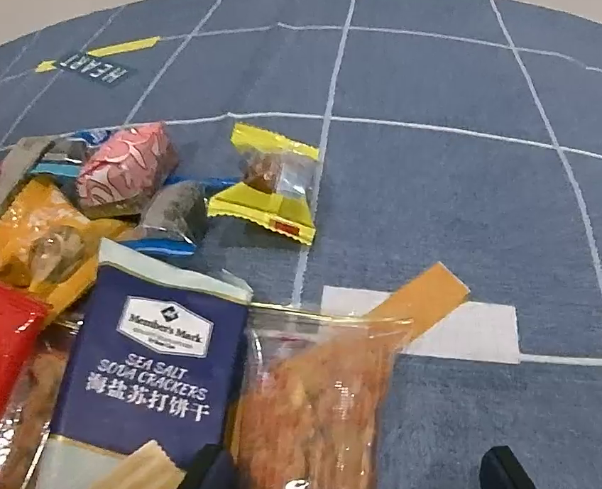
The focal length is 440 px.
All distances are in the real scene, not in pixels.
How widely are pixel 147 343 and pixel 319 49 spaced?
0.759ft

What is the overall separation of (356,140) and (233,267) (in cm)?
9.1

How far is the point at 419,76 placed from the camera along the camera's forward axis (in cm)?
25.0

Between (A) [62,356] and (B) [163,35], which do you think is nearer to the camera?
(A) [62,356]

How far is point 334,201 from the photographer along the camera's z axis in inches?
7.39

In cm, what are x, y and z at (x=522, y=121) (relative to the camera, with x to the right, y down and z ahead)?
(12.1, -7.5, 21.9)

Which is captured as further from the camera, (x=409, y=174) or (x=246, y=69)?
(x=246, y=69)

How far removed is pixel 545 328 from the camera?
141mm

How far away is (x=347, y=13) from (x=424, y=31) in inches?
2.56

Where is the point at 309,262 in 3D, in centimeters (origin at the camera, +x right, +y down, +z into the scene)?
(0.3, 0.7, 16.8)

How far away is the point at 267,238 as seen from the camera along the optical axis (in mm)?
178

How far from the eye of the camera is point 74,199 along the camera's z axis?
189 mm

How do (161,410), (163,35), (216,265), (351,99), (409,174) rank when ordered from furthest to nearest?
1. (163,35)
2. (351,99)
3. (409,174)
4. (216,265)
5. (161,410)

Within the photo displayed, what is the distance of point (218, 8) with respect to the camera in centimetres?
35.3

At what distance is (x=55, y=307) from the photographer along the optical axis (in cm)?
15.1

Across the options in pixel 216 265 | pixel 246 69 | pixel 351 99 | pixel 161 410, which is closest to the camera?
pixel 161 410

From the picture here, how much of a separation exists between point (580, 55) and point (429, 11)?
0.129 m

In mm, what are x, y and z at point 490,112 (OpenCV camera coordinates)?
(103, -79, 225)

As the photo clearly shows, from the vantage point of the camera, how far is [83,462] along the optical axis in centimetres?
10.1

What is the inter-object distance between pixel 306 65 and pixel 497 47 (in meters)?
0.143

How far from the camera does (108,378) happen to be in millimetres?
116

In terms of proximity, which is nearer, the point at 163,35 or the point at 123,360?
the point at 123,360

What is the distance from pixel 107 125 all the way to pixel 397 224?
0.630 ft
